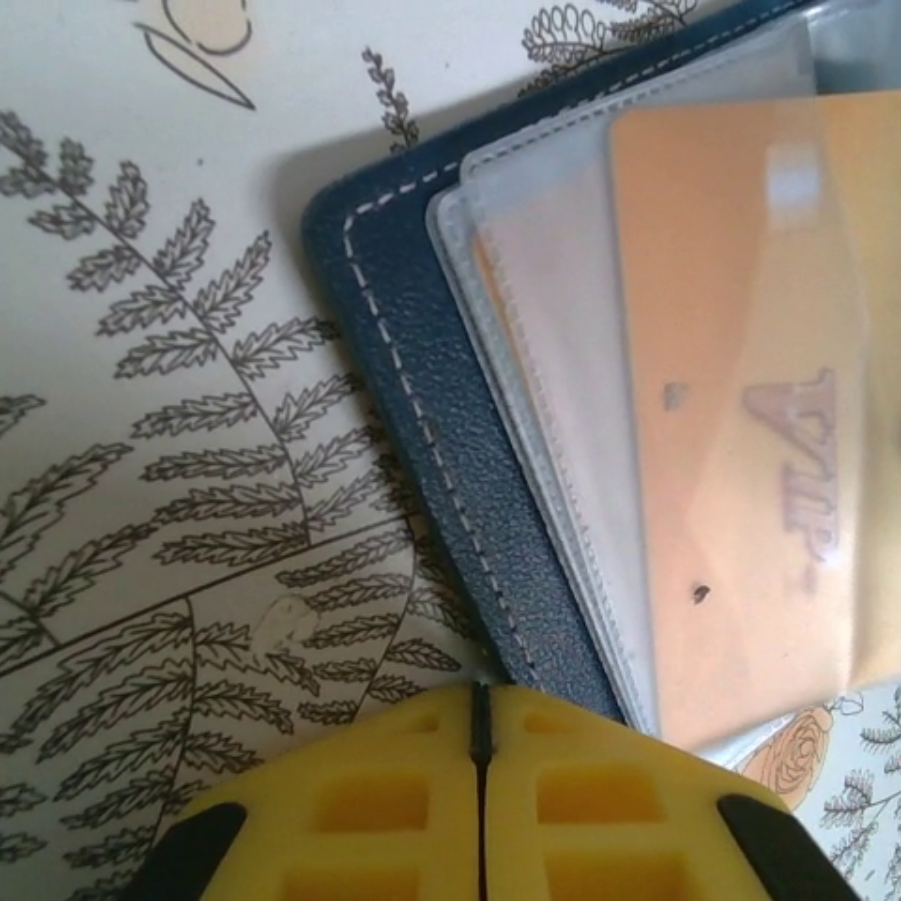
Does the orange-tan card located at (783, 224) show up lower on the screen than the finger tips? No.
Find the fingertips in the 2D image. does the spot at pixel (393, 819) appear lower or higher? In the 2D image, the spot at pixel (393, 819) appears lower than the fingertips.
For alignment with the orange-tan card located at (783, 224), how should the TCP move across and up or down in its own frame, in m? You'd move 0.039 m to the right and 0.057 m up.
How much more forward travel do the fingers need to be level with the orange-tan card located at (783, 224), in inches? Looks like 1.1 in.
